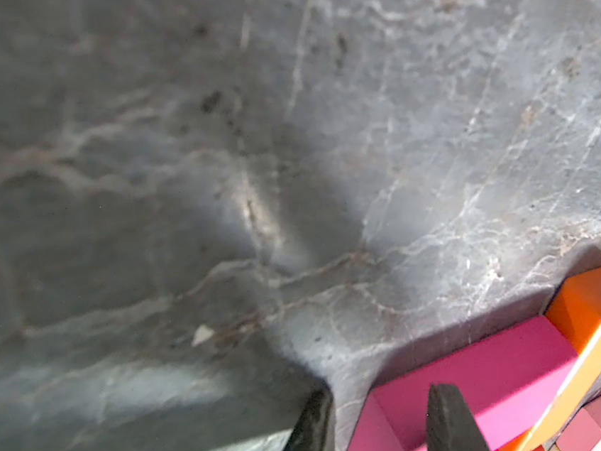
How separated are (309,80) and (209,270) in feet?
0.089

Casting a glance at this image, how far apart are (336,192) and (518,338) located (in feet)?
0.273

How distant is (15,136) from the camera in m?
0.046

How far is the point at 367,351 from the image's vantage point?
0.322 ft

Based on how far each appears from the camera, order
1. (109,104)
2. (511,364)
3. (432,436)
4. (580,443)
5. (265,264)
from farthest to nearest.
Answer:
(580,443) → (511,364) → (432,436) → (265,264) → (109,104)

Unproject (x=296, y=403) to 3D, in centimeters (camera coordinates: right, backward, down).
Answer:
(0.1, -9.7, 3.1)

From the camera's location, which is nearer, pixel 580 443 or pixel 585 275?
pixel 585 275

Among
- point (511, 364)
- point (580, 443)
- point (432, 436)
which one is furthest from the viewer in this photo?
point (580, 443)

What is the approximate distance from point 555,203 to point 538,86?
3.6cm

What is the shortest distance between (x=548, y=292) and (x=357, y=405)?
61 mm

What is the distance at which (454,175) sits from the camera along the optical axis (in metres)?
0.076

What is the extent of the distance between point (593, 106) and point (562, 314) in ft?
0.226

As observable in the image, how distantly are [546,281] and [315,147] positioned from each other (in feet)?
0.298

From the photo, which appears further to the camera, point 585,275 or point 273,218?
point 585,275

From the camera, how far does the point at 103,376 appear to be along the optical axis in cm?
7.0

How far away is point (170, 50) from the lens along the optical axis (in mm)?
46

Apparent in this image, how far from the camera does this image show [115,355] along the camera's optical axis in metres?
0.068

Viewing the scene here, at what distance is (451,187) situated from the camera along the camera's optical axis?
3.06 inches

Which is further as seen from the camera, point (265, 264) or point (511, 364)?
point (511, 364)

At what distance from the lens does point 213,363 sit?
0.078 meters

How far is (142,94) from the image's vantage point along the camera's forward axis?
4.8 cm

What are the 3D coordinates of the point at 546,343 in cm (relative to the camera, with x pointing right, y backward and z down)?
(6.6, -12.3, 2.9)

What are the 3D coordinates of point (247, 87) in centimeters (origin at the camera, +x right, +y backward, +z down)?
(-0.5, -5.1, -1.4)
